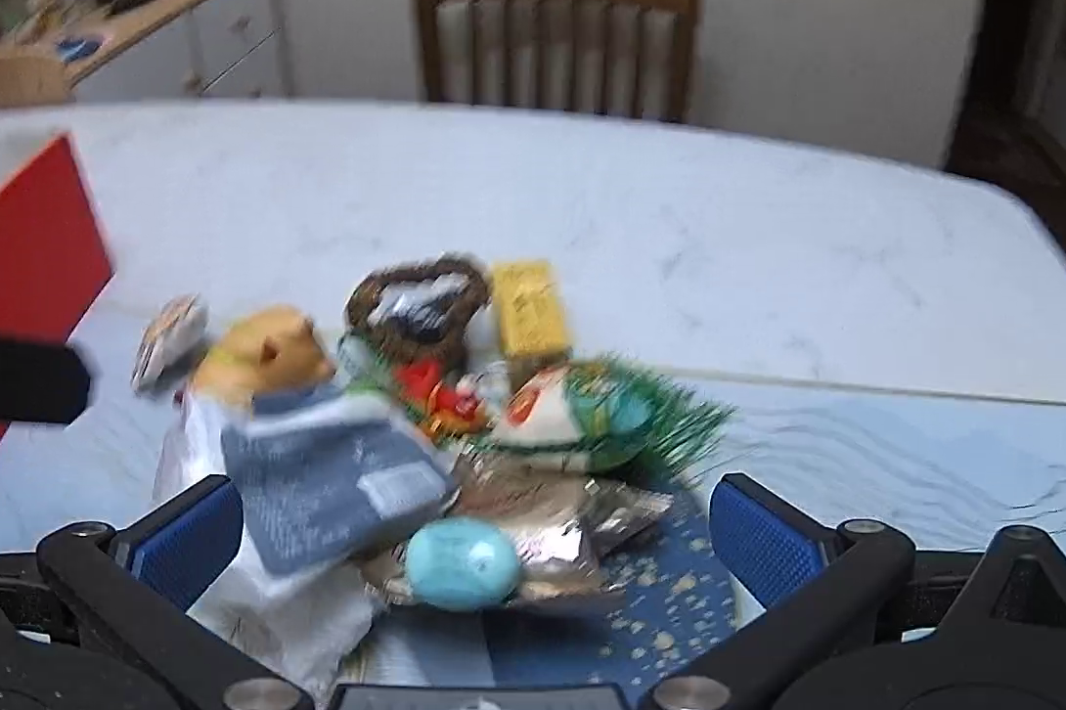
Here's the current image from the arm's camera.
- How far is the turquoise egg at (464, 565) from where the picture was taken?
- 0.224 m
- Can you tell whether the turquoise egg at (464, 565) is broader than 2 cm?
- Yep
